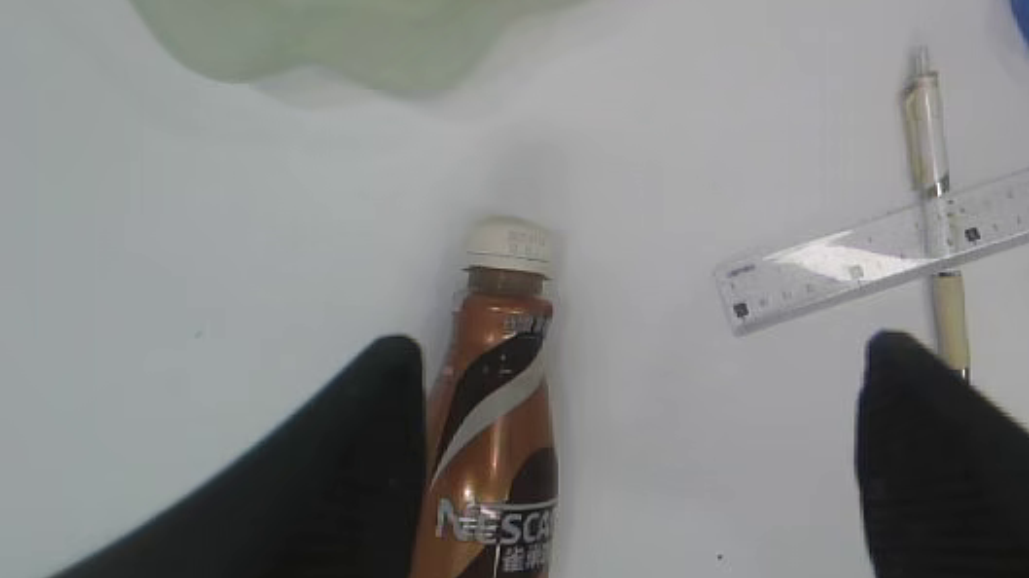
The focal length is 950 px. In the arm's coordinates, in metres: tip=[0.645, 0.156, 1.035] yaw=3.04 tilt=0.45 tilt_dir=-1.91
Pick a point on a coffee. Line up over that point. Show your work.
Coffee: at (491, 477)
Going straight down, the gripper lands at: (559, 272)
Gap right in the image ≈ -0.024 m
Gap up in the image ≈ -0.066 m
Image right, in the arm's axes = (cos(yaw), sin(yaw)) = (cos(3.04), sin(3.04)) = (-0.995, 0.101)
Image up, in the arm's axes = (-sin(yaw), cos(yaw)) = (-0.101, -0.995)
Move = gap right × image right + gap up × image up = -0.024 × (-0.995, 0.101) + (-0.066) × (-0.101, -0.995) = (0.031, 0.063) m
Goal = tip + move = (0.645, 0.156) + (0.031, 0.063) = (0.676, 0.219) m
Length of the move = √(0.031² + 0.063²) = 0.070 m
Lined up already (within 0.02 m)? 0.070 ≥ 0.02, so no
